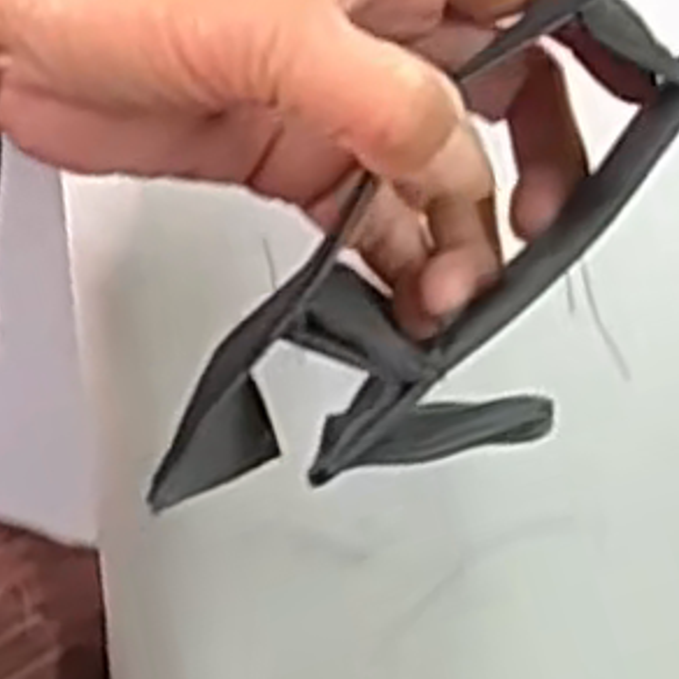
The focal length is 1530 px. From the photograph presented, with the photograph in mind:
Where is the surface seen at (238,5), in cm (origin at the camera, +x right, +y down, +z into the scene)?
(-1.8, -6.0, 27.5)

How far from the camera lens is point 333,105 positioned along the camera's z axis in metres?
0.274

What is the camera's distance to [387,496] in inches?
16.83

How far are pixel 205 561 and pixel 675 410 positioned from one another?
0.451ft

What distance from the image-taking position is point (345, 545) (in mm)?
422

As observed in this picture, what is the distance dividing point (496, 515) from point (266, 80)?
184 mm

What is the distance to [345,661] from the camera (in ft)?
1.338

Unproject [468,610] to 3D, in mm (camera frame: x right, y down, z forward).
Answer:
(35, 72, 412)

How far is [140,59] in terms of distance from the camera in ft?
0.932

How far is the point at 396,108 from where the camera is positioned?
27.3 centimetres

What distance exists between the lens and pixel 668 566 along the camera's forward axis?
1.368 feet

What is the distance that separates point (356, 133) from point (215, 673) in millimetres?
186

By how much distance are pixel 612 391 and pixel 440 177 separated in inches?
6.43

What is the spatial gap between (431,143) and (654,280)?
0.587ft

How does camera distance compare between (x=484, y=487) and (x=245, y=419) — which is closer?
(x=245, y=419)

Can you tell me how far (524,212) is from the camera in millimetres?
325

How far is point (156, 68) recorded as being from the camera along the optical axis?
0.284m

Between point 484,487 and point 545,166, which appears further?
point 484,487

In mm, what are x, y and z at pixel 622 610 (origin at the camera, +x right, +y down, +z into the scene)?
(76, 73, 411)

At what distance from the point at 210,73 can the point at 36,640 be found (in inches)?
8.80
